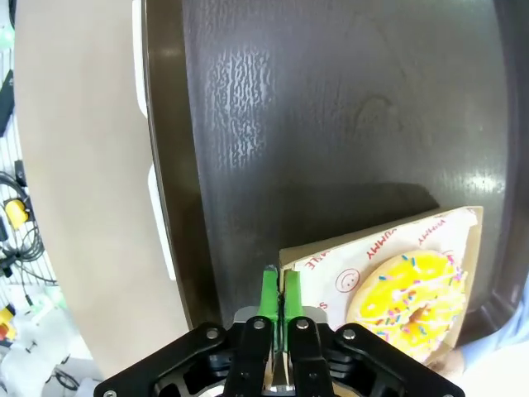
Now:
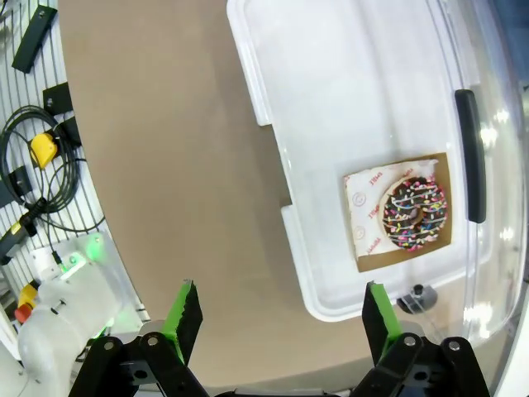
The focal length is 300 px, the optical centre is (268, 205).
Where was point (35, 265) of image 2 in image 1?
[10, 295]
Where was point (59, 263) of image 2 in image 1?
[31, 305]
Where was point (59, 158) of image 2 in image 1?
[30, 223]
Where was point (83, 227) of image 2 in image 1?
[50, 278]
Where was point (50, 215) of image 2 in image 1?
[23, 263]
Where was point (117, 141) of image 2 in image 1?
[70, 256]
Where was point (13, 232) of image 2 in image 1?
out of view
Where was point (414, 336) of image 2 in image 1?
on the gripper
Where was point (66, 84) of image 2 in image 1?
hidden
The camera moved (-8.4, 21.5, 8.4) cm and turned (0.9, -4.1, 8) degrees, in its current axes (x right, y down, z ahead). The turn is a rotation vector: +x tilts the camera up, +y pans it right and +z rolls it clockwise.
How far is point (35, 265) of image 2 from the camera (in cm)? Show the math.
Match in image 1: (10, 295)
Lens distortion: too large to triangulate
Depth ≈ 54.6 cm
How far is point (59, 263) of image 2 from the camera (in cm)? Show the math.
Match in image 1: (31, 305)
Lens distortion: too large to triangulate
Depth ≈ 49.5 cm
